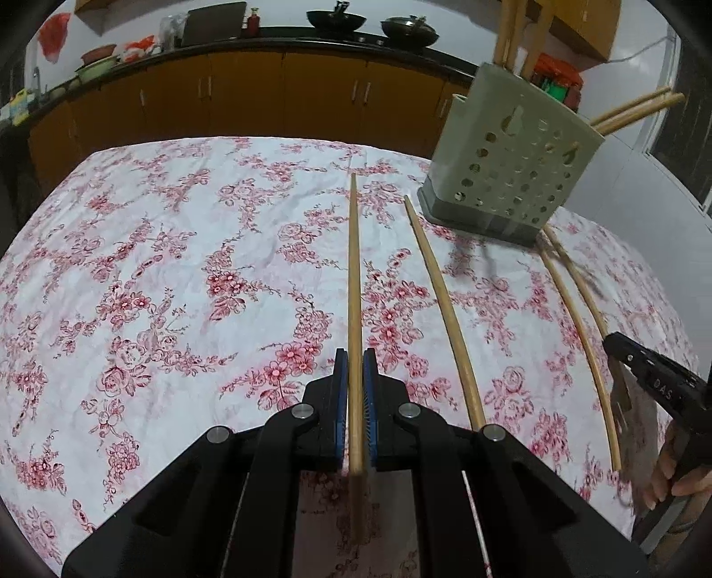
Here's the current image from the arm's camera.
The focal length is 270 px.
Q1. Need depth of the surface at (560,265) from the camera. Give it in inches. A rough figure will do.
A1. 9 in.

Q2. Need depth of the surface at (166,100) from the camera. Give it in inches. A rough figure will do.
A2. 35 in.

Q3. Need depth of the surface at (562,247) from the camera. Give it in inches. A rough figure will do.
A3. 11 in.

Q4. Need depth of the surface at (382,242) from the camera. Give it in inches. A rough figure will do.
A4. 8 in.

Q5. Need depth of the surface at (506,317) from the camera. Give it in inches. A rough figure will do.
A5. 7 in.

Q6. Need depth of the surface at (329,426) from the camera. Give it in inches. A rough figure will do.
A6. 3 in.

